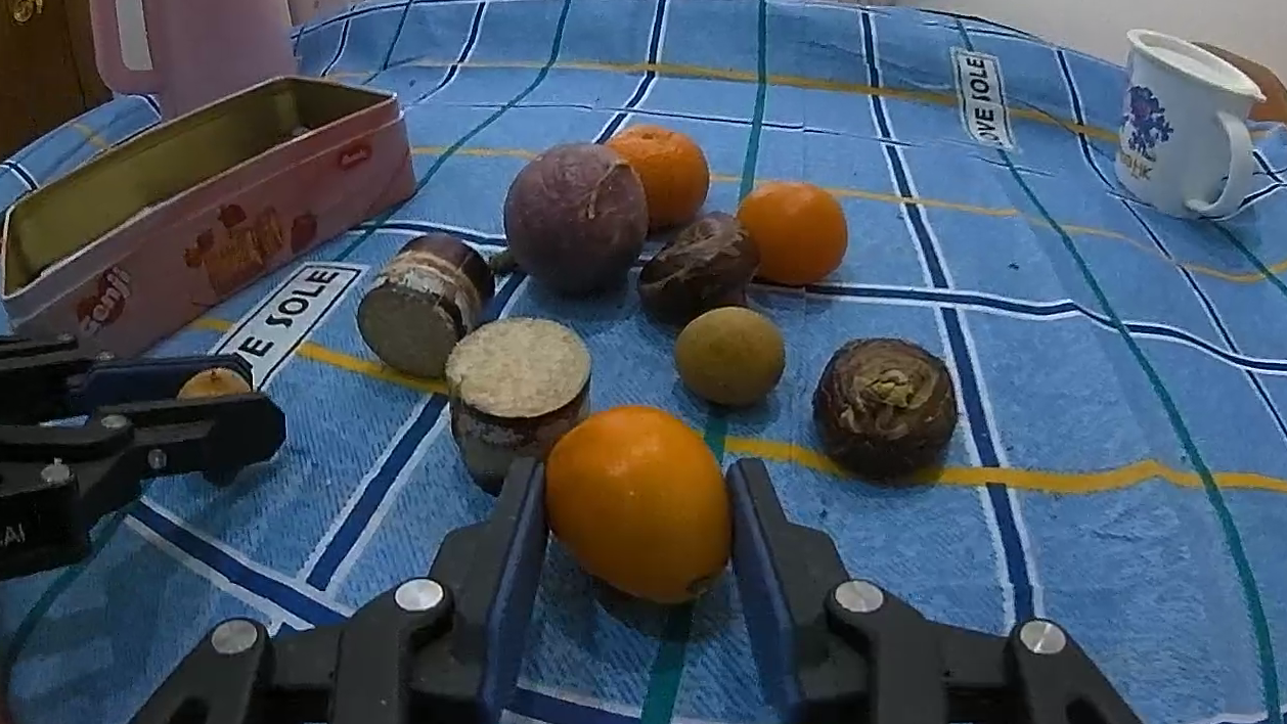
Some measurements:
With the pink kettle at column 189, row 3 as reference, camera depth of the small green-yellow fruit at column 729, row 355: closer.
Toward the pink kettle at column 189, row 3, the orange at column 638, row 502 must move in the image in this vertical direction: up.
If the robot picked up the orange at column 638, row 502, it would carry it to the pink kettle at column 189, row 3 by moving it to the left in the frame.
the depth move for the pink kettle at column 189, row 3 to reach the orange at column 638, row 502, relative to the camera, is closer
To place the pink kettle at column 189, row 3 at the small green-yellow fruit at column 729, row 355, the robot would have to move it horizontally to the right in the image.
